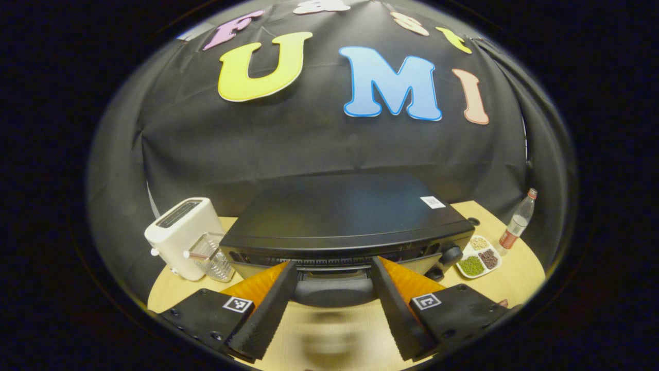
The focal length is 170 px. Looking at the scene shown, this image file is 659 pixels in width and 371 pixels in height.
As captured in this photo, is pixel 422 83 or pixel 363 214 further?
pixel 422 83

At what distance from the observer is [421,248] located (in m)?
0.156

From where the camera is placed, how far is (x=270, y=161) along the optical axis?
44.4 cm

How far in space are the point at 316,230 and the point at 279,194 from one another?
5.06 inches

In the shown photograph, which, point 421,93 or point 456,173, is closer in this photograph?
point 421,93

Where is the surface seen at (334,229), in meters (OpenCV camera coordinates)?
(0.005, 0.050, 0.178)

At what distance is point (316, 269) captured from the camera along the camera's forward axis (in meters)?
0.145

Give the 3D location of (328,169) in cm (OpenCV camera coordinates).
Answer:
(-0.4, -6.3, 46.1)

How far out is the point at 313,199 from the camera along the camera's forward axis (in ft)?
0.828

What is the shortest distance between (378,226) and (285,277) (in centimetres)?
11.7

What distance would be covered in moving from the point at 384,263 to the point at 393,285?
0.040 meters

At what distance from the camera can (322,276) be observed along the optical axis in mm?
146

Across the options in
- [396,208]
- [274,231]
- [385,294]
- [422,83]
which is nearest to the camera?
[385,294]

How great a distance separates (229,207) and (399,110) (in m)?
0.660

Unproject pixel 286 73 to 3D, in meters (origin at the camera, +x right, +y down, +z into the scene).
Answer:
(-0.124, -0.373, 0.345)

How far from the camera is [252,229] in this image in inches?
7.01

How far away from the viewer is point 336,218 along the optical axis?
0.653 ft

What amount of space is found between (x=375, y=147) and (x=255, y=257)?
0.420 metres

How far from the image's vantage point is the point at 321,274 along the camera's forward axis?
0.479ft

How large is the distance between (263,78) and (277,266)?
516 millimetres

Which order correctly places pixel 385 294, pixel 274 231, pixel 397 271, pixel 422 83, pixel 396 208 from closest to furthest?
pixel 385 294, pixel 397 271, pixel 274 231, pixel 396 208, pixel 422 83

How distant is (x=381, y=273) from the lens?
0.109 m
